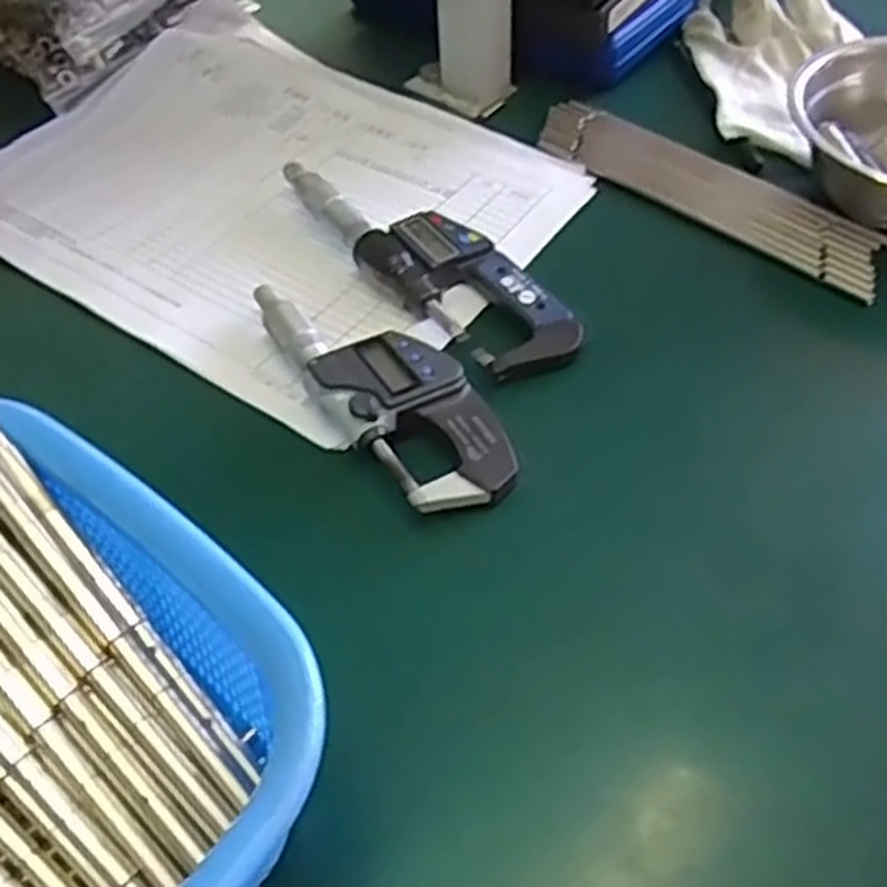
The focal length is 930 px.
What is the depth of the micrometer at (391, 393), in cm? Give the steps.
Edge pixels: (262, 284), (480, 505)
Physical size ≈ 13.3 cm
Size in the image = √((480 - 262)² + (505 - 284)²) = 310 px
Depth = focal length · physical size / size in the image = 930 · 13.3 / 310 = 39.9 cm
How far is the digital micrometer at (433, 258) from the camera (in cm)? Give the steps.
Edge pixels: (292, 162), (555, 366)
Physical size ≈ 16.1 cm
Size in the image = √((555 - 292)² + (366 - 162)²) = 333 px
Depth = focal length · physical size / size in the image = 930 · 16.1 / 333 = 45.0 cm
